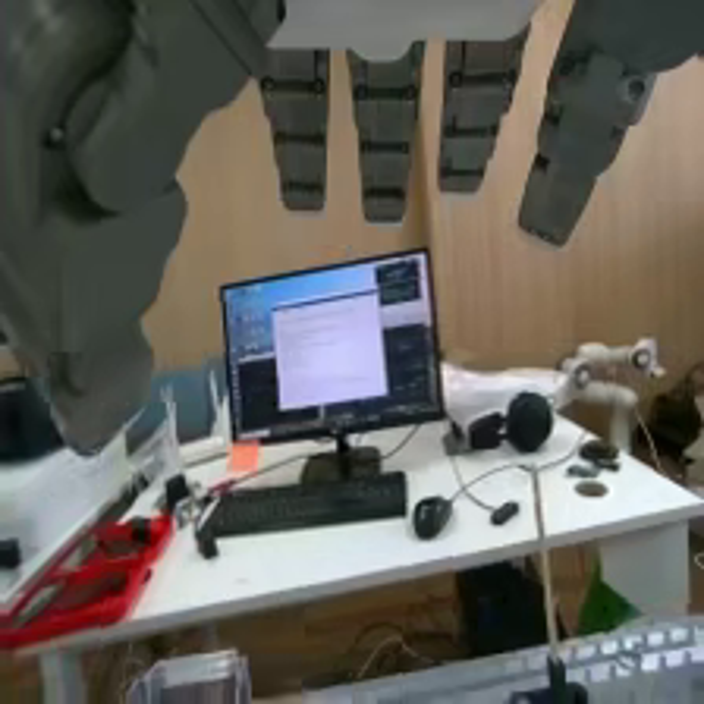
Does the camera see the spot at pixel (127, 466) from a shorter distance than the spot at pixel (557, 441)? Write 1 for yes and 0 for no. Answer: 0
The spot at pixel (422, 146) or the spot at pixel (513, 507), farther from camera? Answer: the spot at pixel (422, 146)
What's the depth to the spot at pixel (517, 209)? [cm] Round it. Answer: ~258 centimeters
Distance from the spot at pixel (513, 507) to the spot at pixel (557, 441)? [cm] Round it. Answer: ~33 centimeters
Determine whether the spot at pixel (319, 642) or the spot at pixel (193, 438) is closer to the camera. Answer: the spot at pixel (319, 642)
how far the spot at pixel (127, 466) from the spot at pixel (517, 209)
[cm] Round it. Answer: ~228 centimeters
